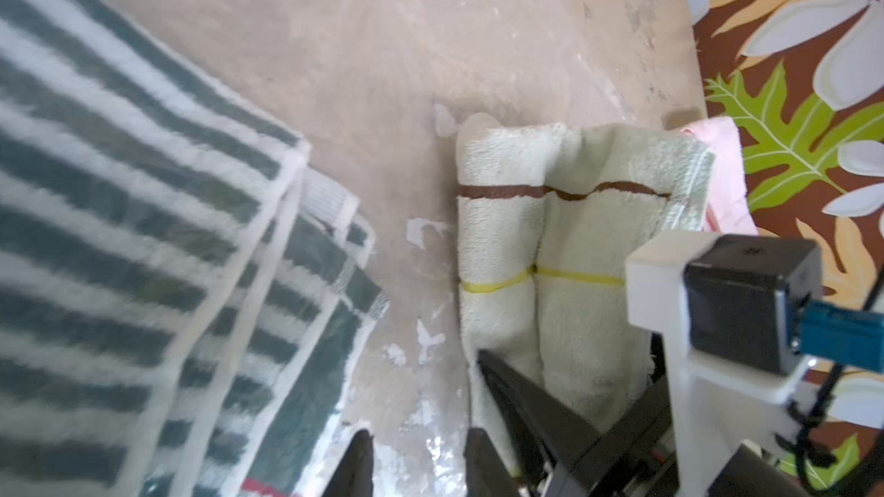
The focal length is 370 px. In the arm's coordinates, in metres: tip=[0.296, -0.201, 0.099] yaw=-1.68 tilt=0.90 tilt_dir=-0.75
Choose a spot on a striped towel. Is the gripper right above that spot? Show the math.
Striped towel: at (567, 195)
Where the gripper would land: (320, 405)
Error right in the image: about 0.121 m
Error up in the image: about 0.095 m
Image right, in the arm's axes = (cos(yaw), sin(yaw)) = (cos(-1.68), sin(-1.68)) = (-0.109, -0.994)
Image up, in the arm's axes = (-sin(yaw), cos(yaw)) = (0.994, -0.109)
Move = error right * image right + error up * image up = 0.121 * (-0.109, -0.994) + 0.095 * (0.994, -0.109) = (0.081, -0.131) m
Goal = tip + move = (0.296, -0.201) + (0.081, -0.131) = (0.377, -0.332) m
Length of the move = sqrt(0.081^2 + (-0.131)^2) = 0.154 m
Lined up (within 0.02 m)? 0.154 >= 0.02, so no
